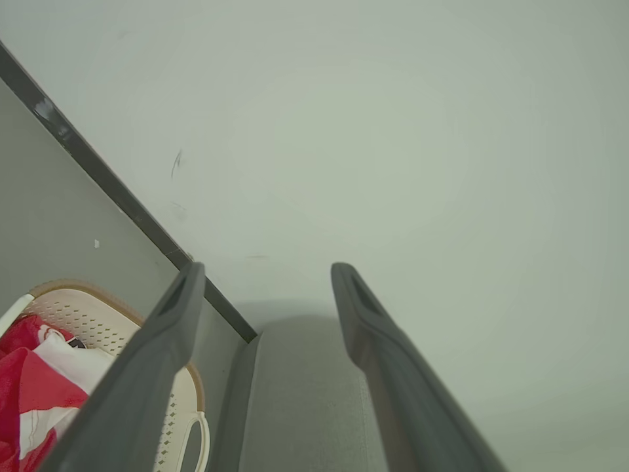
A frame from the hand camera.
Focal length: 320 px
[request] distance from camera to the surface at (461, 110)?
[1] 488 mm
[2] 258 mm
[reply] 1
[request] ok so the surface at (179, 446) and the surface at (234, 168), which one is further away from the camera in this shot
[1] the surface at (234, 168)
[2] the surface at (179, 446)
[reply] 1
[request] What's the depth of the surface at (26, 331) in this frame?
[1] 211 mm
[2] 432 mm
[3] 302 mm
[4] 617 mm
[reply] 3
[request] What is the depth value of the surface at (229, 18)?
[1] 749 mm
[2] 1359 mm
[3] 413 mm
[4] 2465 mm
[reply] 3
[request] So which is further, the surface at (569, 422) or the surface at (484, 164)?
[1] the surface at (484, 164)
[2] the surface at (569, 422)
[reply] 2
